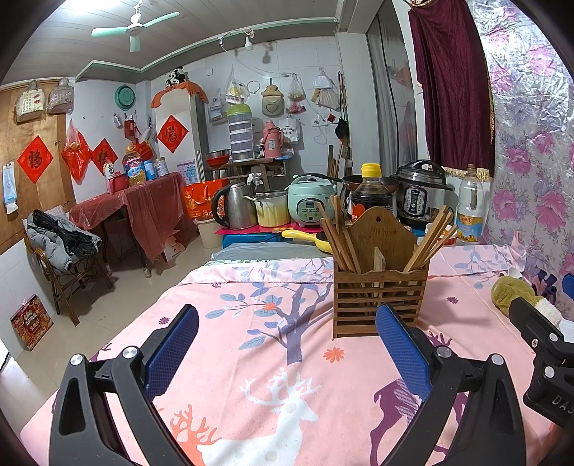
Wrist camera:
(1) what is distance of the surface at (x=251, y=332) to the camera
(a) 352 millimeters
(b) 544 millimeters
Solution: a
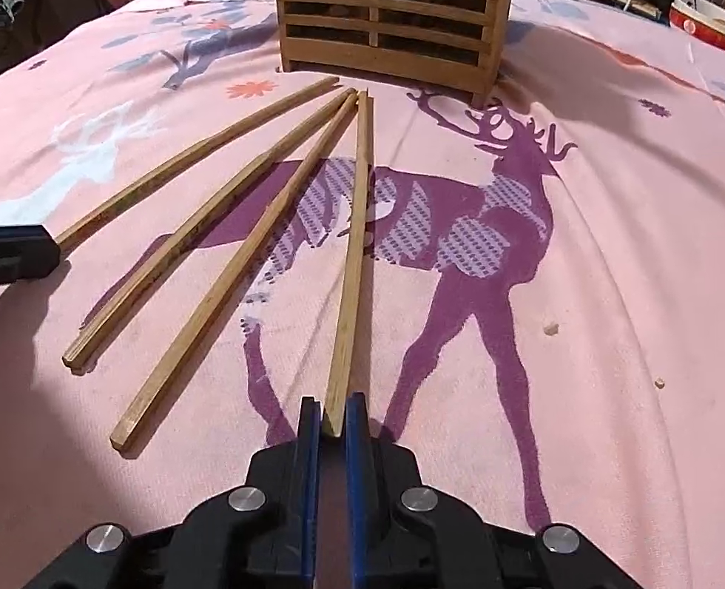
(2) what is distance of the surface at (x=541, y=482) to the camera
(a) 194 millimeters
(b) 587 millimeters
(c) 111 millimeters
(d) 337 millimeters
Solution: c
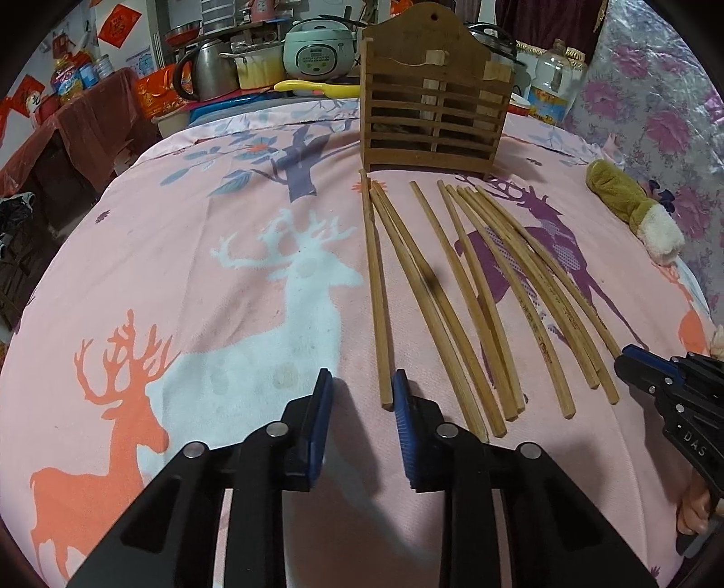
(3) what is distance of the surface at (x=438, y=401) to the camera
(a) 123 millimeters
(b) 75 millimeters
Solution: a
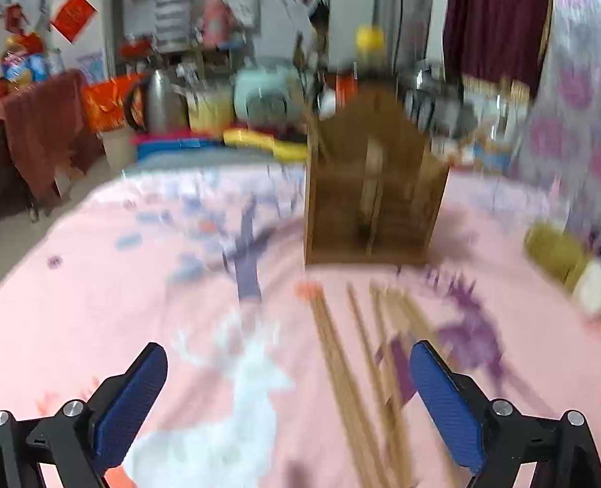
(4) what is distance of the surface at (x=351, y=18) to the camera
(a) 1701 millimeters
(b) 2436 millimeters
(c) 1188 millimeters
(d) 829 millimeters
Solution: a
